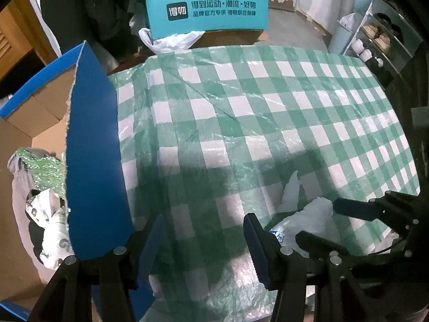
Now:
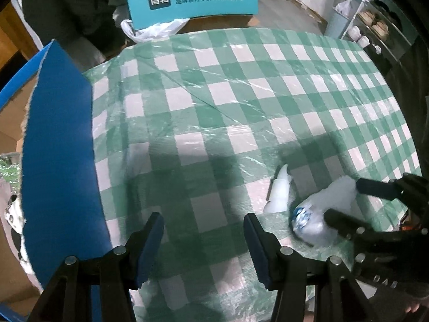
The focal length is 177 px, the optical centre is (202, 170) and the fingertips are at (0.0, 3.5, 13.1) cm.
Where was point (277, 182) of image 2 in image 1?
[288, 186]
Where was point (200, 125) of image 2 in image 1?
[222, 134]
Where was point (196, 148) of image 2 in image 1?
[219, 154]
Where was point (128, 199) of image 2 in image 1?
[158, 197]
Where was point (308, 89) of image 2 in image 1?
[314, 104]
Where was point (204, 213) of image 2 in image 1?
[226, 212]
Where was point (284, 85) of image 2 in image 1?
[294, 100]
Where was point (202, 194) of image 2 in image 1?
[225, 194]
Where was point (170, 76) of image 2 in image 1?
[194, 87]
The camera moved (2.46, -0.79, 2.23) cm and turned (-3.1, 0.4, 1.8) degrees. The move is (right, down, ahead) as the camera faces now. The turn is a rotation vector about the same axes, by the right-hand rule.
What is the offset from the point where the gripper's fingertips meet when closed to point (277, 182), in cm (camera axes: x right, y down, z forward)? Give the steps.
Same point in image 1: (288, 186)
Lens distortion: too large to triangulate
Depth by eye ≈ 17.6 cm
Right of the camera ≈ 7.9 cm
Down from the camera ≈ 1.3 cm
Offset = (right, down, depth) - fingertips = (7.9, 1.3, 17.6) - (0.0, 3.5, 13.1) = (7.9, -2.2, 4.5) cm
Between the fingers? no
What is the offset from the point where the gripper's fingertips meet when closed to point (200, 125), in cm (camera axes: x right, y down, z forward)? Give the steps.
Same point in image 1: (222, 134)
Lens distortion: small
With the camera's turn undone = (222, 134) rotated by (3.1, -0.4, -1.8) degrees = (220, 123)
Shift in x = 220 - 200 = 20 px
Pixels from centre = 220 - 202 = 18 px
Depth = (focal length × move right - pixels from centre × move ahead) / shift = (177 × 2.46 - 18 × 2.23) / 20 = (435.42 - 40.14) / 20 = 395.28 / 20 = 19.8 cm
Right of the camera = (x - centre x) × depth / focal length = (200 - 202) × 19.8 / 177 = -0.2 cm
Down from the camera = (y - centre y) × depth / focal length = (125 - 170) × 19.8 / 177 = -5.0 cm
Offset = (right, down, depth) - fingertips = (-0.2, -5.0, 19.8) - (0.0, 3.5, 13.1) = (-0.2, -8.5, 6.7) cm
Between the fingers? no
